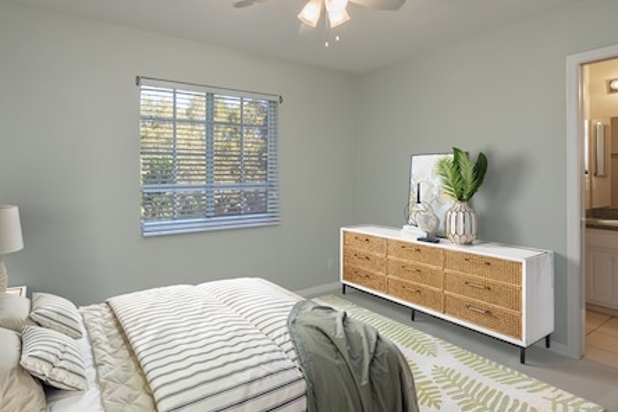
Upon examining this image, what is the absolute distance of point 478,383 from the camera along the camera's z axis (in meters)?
2.64

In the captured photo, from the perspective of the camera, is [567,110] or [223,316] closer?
[223,316]

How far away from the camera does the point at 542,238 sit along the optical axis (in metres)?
3.29

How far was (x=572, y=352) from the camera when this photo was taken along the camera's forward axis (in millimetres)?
3141

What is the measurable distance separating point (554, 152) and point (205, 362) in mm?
3069

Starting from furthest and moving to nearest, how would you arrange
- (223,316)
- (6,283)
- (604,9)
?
(604,9) > (6,283) > (223,316)

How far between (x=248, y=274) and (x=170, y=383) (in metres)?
2.61

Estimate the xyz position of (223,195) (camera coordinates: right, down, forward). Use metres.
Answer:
(-0.90, -0.12, 3.77)

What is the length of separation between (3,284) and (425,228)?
3.39 m

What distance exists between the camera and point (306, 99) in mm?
4292

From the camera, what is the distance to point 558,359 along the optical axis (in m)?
3.10

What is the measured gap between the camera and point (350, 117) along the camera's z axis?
4715 millimetres

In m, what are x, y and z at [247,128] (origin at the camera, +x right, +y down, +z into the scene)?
(-0.68, -0.84, 3.88)

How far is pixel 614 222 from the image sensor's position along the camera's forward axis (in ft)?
13.2

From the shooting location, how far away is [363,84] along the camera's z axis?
15.3 feet

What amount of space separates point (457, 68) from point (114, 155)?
3.31 metres

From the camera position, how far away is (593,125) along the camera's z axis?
174 inches

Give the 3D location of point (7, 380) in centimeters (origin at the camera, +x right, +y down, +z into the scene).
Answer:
(-101, 58, 118)

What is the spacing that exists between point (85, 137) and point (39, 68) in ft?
2.00

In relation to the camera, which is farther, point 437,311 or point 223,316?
point 437,311

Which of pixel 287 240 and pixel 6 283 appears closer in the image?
pixel 6 283

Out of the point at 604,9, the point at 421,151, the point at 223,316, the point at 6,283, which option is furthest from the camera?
the point at 421,151

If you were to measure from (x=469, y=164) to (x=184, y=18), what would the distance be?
8.95 ft
